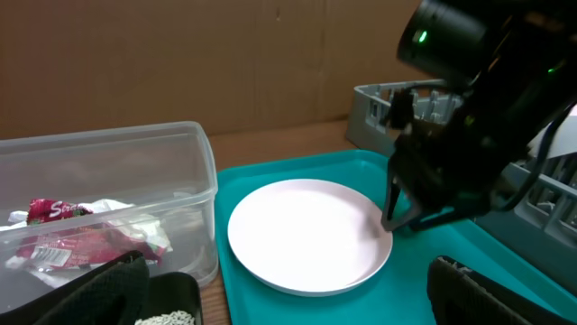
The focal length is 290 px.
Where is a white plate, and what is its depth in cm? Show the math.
Pixel: (311, 243)
Endpoints: (228, 237), (391, 237)
Span in pixels = 391 - 228 = 163 px
Physical span ≈ 18.2 cm
Distance = focal length × physical span / span in pixels = 290 × 18.2 / 163 = 32.4 cm
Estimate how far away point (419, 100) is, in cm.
64.3
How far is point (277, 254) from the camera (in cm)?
32.3
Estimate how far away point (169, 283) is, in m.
0.249
